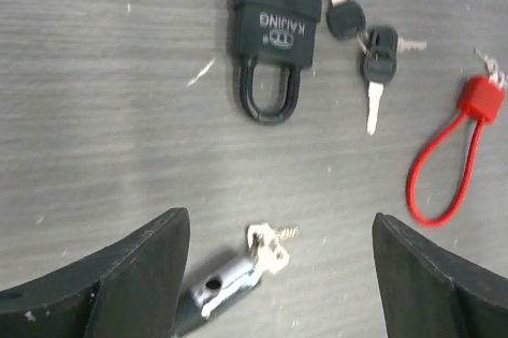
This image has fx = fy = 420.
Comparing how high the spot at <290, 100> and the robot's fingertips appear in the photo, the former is higher.
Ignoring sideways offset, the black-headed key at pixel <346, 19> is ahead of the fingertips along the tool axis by 19.8 cm.
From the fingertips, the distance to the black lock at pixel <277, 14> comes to 16.1 cm.
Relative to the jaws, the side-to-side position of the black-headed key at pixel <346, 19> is 4.5 cm to the right.
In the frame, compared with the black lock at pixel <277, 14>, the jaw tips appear lower.
